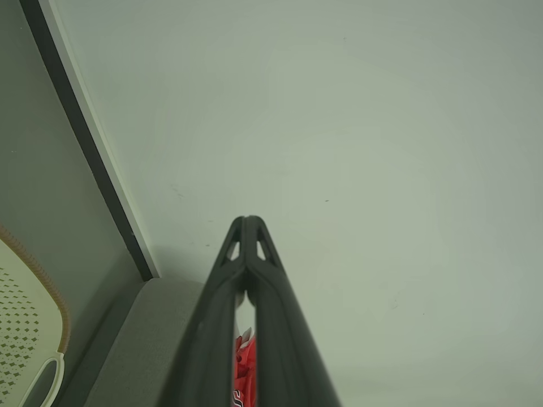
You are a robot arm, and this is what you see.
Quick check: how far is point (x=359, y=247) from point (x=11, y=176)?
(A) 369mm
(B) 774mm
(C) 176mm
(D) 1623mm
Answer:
B
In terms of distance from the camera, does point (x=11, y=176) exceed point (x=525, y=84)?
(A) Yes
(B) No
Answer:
B
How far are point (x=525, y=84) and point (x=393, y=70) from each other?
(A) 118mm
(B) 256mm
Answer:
B
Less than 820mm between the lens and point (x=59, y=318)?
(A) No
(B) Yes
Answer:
B
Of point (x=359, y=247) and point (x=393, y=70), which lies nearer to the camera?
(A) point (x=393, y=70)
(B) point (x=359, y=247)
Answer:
A
